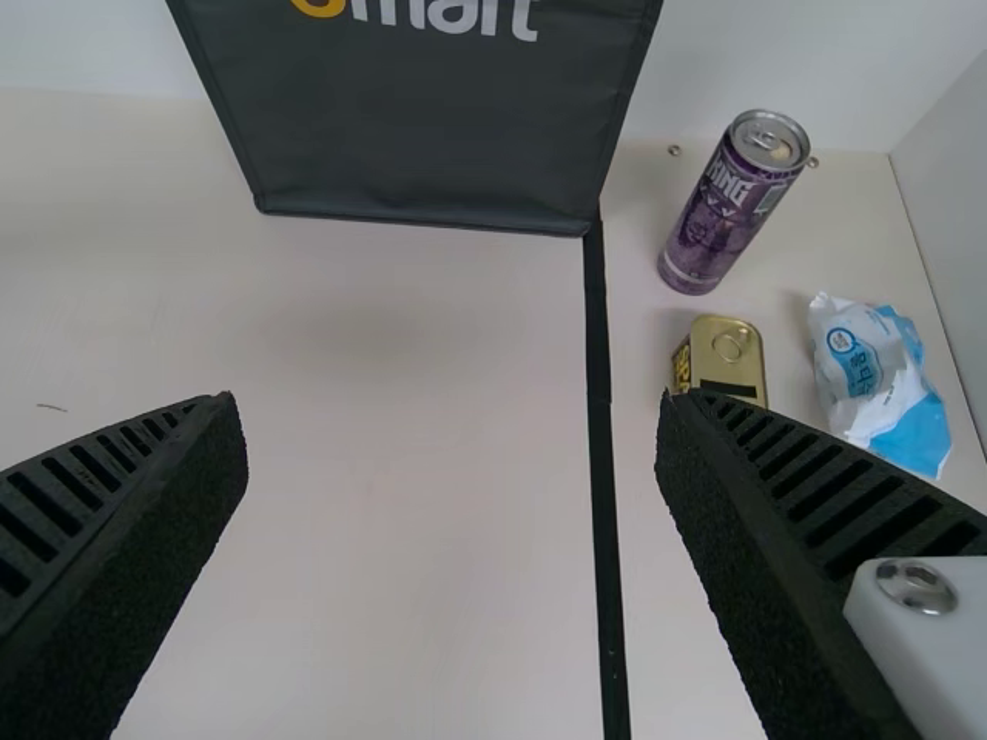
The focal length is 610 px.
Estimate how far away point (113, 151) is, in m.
0.541
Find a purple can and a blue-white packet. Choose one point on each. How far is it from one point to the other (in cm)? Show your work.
Purple can: at (762, 153), depth ≈ 39.4 cm
Blue-white packet: at (879, 400), depth ≈ 41.9 cm
Difference across the image ≈ 18.8 cm
Depth difference = 41.9 - 39.4 = 2.5 cm
Distance = sqrt(difference across the image^2 + depth difference^2) = sqrt(18.8^2 + 2.5^2) = 19.0 cm
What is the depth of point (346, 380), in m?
0.464
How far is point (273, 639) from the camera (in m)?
0.385
